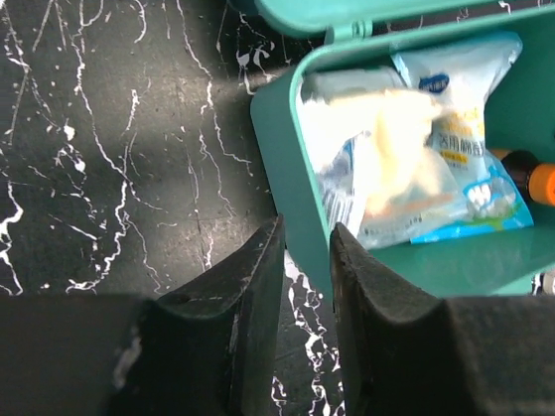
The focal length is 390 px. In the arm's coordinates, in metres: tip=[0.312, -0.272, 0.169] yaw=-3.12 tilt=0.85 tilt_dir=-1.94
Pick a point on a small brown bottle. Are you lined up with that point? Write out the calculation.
Small brown bottle: at (543, 183)
Going straight down, the gripper lands at: (227, 186)
Offset right in the picture ≈ 0.198 m
Offset up in the picture ≈ 0.005 m
Picture right, in the arm's axes = (cos(yaw), sin(yaw)) = (cos(-3.12), sin(-3.12)) = (-1.000, -0.022)
Picture up, in the arm's axes = (-sin(yaw), cos(yaw)) = (0.022, -1.000)
Move = offset right × picture right + offset up × picture up = 0.198 × (-1.000, -0.022) + 0.005 × (0.022, -1.000) = (-0.198, -0.009) m
New position = tip + move = (0.312, -0.272) + (-0.198, -0.009) = (0.114, -0.281) m
Length of the move = √((-0.198)² + (-0.009)²) = 0.198 m
Lined up (within 0.02 m)? 0.198 ≥ 0.02, so no
